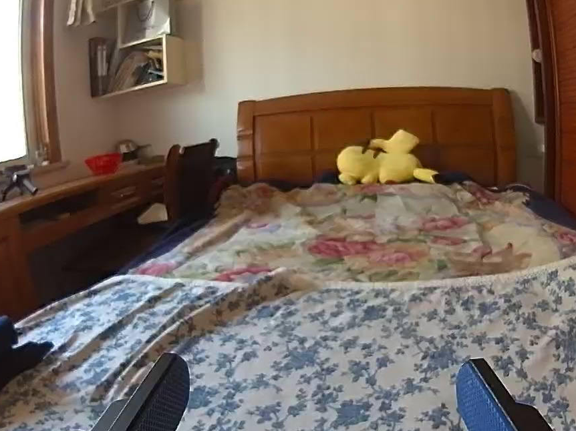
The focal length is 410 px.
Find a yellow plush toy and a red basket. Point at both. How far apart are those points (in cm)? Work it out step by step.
Yellow plush toy: at (357, 163), depth ≈ 185.9 cm
Red basket: at (105, 163), depth ≈ 190.9 cm
Offset across the image ≈ 129.7 cm
Depth offset = 190.9 - 185.9 = 5.0 cm
Total distance = sqrt(offset across the image^2 + depth offset^2) = sqrt(129.7^2 + 5.0^2) = 129.8 cm
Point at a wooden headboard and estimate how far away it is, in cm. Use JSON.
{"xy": [465, 127], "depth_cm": 192.8}
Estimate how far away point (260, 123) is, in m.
2.118
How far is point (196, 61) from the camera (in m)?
2.125
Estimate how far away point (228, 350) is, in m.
0.699
